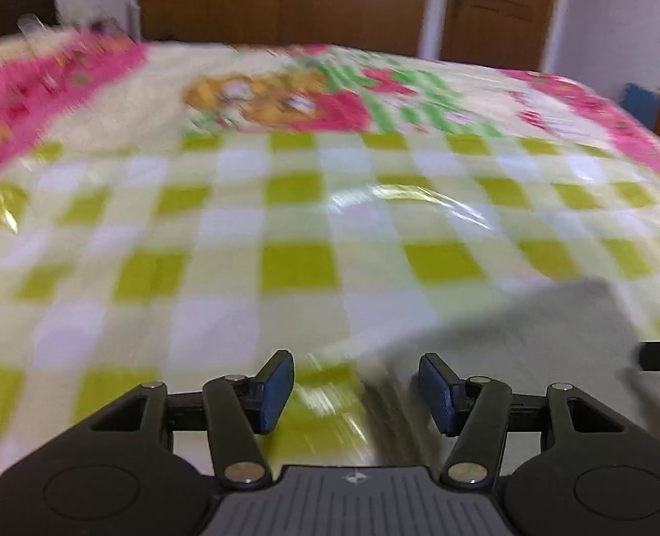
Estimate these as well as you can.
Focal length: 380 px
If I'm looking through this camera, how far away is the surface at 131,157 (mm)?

399 millimeters

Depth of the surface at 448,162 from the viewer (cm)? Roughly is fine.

42 centimeters

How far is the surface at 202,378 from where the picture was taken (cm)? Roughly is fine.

20 centimeters

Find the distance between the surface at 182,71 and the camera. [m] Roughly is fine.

0.75 meters

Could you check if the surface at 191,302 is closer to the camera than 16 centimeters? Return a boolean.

False

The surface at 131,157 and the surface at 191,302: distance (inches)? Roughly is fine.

10 inches

